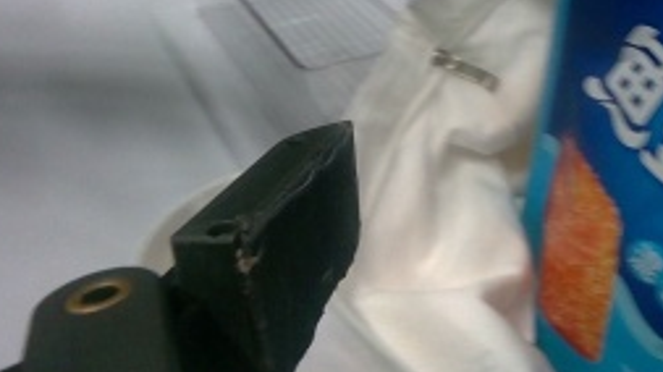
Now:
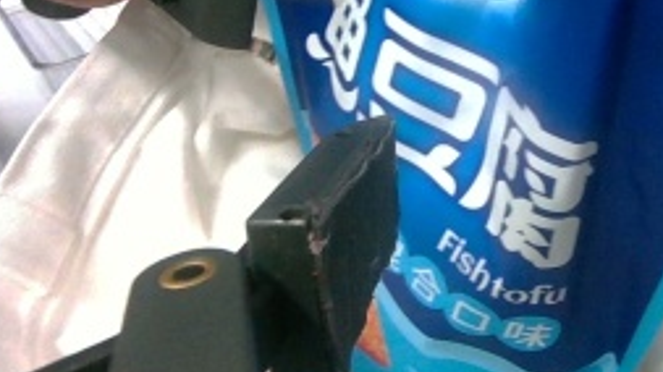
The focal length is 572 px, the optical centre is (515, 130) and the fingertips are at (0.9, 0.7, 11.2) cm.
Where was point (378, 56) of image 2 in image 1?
out of view
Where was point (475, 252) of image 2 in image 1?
out of view
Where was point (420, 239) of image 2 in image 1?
out of view
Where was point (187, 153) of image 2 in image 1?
[425, 160]
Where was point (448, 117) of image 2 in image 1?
out of view
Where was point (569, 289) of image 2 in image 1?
out of view
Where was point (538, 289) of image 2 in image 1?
out of view
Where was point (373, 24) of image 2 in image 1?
out of view
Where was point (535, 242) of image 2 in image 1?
out of view
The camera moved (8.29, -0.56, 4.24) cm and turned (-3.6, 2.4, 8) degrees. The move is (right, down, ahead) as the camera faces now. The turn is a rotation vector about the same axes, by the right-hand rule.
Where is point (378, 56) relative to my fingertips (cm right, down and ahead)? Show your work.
Same point in image 1: out of view, so can't triangulate
Depth ≈ 15.1 cm
Right of the camera = (x − centre x) × depth ÷ focal length = (378 − 515) × 15.1 ÷ 572 = -3.6 cm
Down from the camera = (y − centre y) × depth ÷ focal length = (56 − 130) × 15.1 ÷ 572 = -2.0 cm
From the fingertips = (right, down, depth) − fingertips = (-3.6, -2.0, 15.1) − (0.9, 0.7, 11.2) = (-4.5, -2.7, 3.9) cm
Would the fingertips close on that exact spot? no
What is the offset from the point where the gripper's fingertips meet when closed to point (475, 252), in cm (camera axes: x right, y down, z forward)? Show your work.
Same point in image 1: out of view, so can't triangulate
Depth ≈ 14.9 cm
Right of the camera = (x − centre x) × depth ÷ focal length = (475 − 515) × 14.9 ÷ 572 = -1.0 cm
Down from the camera = (y − centre y) × depth ÷ focal length = (252 − 130) × 14.9 ÷ 572 = 3.2 cm
From the fingertips = (right, down, depth) − fingertips = (-1.0, 3.2, 14.9) − (0.9, 0.7, 11.2) = (-1.9, 2.5, 3.7) cm
Would the fingertips close on that exact spot? no
